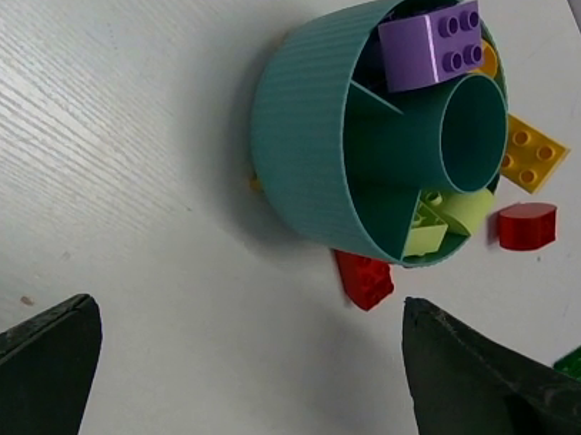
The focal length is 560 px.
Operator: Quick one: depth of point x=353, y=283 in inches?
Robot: 16.1 inches.
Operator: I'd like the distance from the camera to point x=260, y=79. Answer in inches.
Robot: Roughly 13.7 inches from the viewpoint.
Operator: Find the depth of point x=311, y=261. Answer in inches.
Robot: Close to 15.6 inches.
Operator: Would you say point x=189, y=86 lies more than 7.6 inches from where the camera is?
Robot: yes
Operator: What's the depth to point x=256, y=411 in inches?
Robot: The camera is 14.9 inches from point x=256, y=411.
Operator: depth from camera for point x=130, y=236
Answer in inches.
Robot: About 12.0 inches from the camera.
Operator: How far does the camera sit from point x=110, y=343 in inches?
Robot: I'd estimate 11.9 inches.
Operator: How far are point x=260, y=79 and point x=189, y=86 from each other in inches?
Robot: approx 2.0 inches
